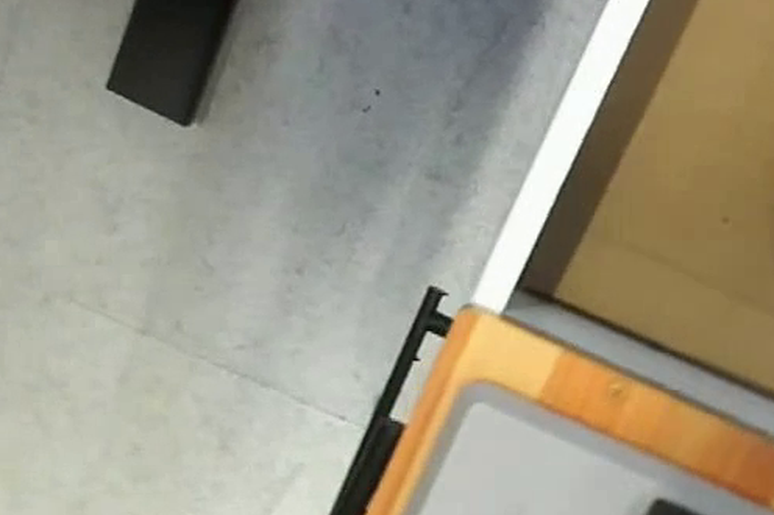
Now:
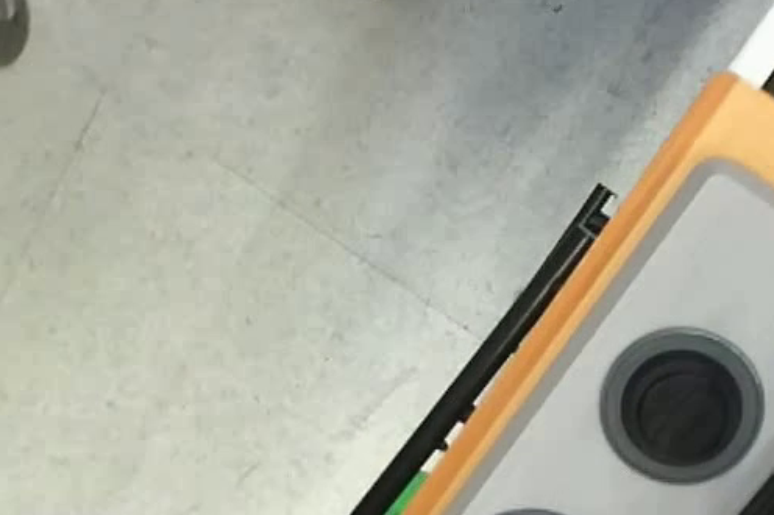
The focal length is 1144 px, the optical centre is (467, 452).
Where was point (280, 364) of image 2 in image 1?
[173, 482]
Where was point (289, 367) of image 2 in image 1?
[183, 483]
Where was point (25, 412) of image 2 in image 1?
out of view
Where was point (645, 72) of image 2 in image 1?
[459, 153]
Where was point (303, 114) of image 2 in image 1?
[146, 246]
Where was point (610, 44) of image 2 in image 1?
[422, 132]
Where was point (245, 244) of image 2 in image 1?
[116, 376]
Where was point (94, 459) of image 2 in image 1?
out of view
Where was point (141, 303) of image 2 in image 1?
[27, 450]
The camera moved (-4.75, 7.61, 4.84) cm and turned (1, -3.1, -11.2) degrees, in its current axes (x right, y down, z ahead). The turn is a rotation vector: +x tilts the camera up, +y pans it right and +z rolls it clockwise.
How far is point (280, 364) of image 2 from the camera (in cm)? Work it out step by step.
In image 1: (173, 482)
Lens distortion: small
Corrected for the turn = (173, 482) rotated by (-1, 3.1, 11.2) degrees = (236, 450)
Parallax in y = 450 - 364 = 86 px
Pixels from centre = 450 - 452 = -2 px
Depth = (focal length · move down - pixels from centre · move ahead) / parallax = (1144 · 7.61 - (-2) · 4.84) / 86 = (8705.84 - (-9.68)) / 86 = 8715.52 / 86 = 101.3 cm
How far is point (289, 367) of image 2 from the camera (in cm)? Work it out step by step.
In image 1: (183, 483)
Lens distortion: small
Corrected for the turn = (183, 483) rotated by (-1, 3.1, 11.2) degrees = (245, 453)
Parallax in y = 453 - 367 = 86 px
Pixels from centre = 453 - 452 = 1 px
Depth = (focal length · move down - pixels from centre · move ahead) / parallax = (1144 · 7.61 - 1 · 4.84) / 86 = (8705.84 - 4.84) / 86 = 8701 / 86 = 101.2 cm
